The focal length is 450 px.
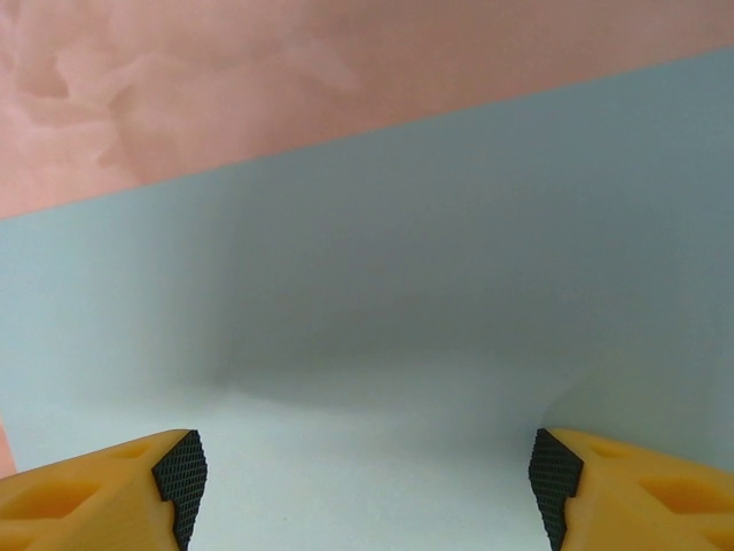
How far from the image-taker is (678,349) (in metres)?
0.084

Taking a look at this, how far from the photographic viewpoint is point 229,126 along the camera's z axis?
9.7cm

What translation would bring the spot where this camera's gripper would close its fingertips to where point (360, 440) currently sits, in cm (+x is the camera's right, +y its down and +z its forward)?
(-0.2, 0.1, 1.0)

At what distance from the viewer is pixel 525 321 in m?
0.090

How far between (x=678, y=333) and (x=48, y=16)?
15.0cm

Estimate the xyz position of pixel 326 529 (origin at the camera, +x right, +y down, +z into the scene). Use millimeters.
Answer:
(-10, 61, 110)

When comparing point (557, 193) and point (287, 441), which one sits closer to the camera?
point (557, 193)

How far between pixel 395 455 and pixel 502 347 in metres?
0.035

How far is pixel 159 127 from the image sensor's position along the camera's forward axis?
0.332 feet

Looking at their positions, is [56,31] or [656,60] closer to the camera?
[656,60]

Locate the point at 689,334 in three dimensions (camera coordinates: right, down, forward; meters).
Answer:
(0.060, 0.010, 0.083)

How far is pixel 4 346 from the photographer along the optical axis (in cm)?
12.4

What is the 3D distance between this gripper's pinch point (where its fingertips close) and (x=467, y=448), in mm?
22

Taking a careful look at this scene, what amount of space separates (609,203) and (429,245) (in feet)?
0.112

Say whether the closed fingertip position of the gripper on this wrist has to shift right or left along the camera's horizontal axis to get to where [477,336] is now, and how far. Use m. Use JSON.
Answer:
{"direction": "right", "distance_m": 0.022}

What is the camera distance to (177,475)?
8.2 cm

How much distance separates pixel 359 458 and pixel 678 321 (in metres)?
0.072

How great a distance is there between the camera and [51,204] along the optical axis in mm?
112

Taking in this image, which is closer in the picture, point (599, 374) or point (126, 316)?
point (599, 374)

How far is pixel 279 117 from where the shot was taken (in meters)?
0.094

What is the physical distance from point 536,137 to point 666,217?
1.08 inches

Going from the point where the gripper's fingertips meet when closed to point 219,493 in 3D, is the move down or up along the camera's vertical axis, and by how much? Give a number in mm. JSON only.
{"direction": "down", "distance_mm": 19}

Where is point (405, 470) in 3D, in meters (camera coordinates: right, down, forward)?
(0.009, 0.043, 0.102)

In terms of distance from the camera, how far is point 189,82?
0.320 ft
